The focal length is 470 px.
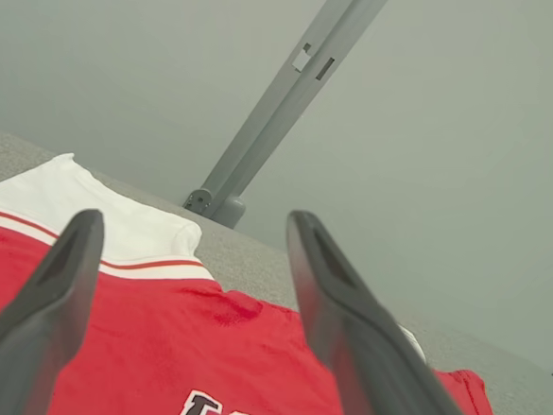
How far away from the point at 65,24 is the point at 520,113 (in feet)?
2.250

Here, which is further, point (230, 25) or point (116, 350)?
point (230, 25)

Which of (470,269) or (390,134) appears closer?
(390,134)

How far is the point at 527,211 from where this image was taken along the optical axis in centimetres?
91.3

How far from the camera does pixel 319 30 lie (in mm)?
633

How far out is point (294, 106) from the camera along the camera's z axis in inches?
27.21

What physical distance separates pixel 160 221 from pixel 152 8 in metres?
0.354

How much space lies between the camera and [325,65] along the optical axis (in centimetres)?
66.8

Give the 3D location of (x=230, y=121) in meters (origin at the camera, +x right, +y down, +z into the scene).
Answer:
(-0.066, -0.126, 0.673)

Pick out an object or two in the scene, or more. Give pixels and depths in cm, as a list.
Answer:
- jersey (181, 348): 24.2 cm

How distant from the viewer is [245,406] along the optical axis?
9.59 inches

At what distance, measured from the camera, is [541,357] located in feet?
3.940

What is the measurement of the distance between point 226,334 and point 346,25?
0.501 m

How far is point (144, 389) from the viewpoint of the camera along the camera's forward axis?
0.692 feet

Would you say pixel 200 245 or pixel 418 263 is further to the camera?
pixel 418 263

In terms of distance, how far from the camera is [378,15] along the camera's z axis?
25.43 inches

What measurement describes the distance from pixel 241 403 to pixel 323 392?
67 mm

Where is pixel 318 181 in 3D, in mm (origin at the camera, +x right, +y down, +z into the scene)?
(66, -42, 778)
